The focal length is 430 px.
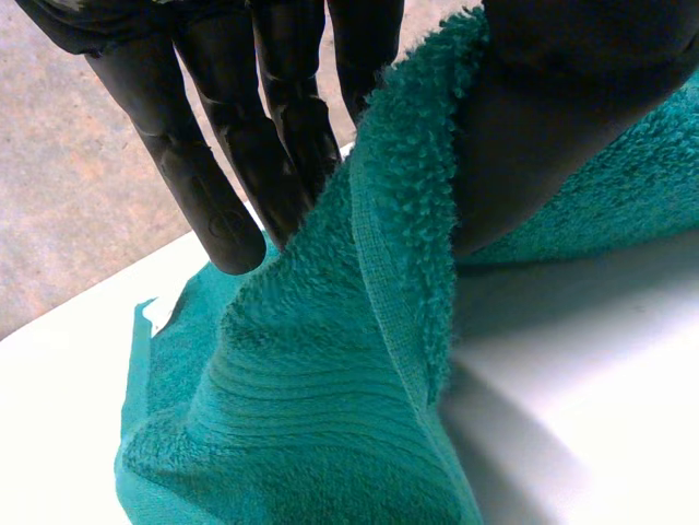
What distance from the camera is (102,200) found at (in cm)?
61.4

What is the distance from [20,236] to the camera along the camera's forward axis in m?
0.589

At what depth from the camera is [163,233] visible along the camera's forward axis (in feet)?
2.154

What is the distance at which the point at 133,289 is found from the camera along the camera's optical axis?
1.806 feet

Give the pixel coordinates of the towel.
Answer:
(307, 416)

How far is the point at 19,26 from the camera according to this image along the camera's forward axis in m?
0.531

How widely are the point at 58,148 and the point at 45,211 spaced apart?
0.295 feet

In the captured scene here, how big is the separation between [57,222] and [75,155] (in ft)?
0.322

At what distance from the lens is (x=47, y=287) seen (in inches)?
24.30

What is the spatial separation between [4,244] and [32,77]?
0.227 metres

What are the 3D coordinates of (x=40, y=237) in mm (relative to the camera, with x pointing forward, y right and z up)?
(599, -436, 40)

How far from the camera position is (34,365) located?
1.498ft

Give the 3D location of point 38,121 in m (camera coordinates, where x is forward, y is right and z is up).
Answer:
(0.563, -0.413, 0.191)

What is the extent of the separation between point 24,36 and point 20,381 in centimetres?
42.5

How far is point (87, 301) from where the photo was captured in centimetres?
57.7
